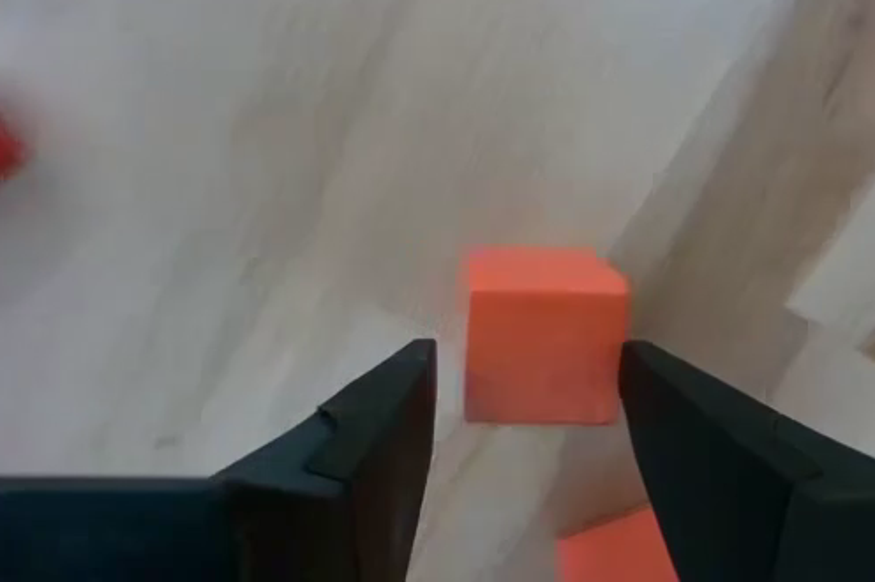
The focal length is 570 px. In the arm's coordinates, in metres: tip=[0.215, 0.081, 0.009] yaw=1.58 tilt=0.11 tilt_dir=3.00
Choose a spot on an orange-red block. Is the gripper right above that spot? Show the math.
Orange-red block: at (540, 335)
Where the gripper would land: (540, 369)
Error right in the picture ~ 0.000 m
Error up in the picture ~ 0.008 m
Picture right, in the arm's axes = (cos(yaw), sin(yaw)) = (cos(1.58), sin(1.58)) = (-0.009, 1.000)
Picture up, in the arm's axes = (-sin(yaw), cos(yaw)) = (-1.000, -0.009)
Move = error right * picture right + error up * picture up = 0.000 * (-0.009, 1.000) + 0.008 * (-1.000, -0.009) = (-0.008, 0.000) m
Goal = tip + move = (0.215, 0.081) + (-0.008, 0.000) = (0.207, 0.081) m
Distance to move = sqrt((-0.008)**2 + 0.000**2) = 0.008 m
Lined up (within 0.02 m)? 0.008 < 0.02, so yes
